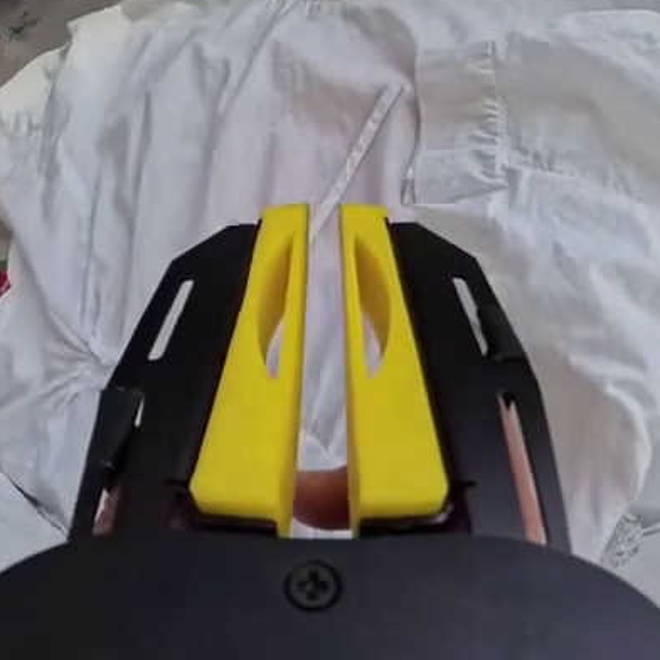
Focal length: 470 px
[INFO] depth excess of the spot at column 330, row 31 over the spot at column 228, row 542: 25.0 cm
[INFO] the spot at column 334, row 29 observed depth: 30.4 cm
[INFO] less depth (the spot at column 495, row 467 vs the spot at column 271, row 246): the spot at column 495, row 467
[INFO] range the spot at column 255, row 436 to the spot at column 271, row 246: 4.6 cm
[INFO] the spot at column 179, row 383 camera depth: 7.7 cm
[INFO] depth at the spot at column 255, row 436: 7.2 cm
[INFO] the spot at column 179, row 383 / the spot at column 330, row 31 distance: 32.5 cm
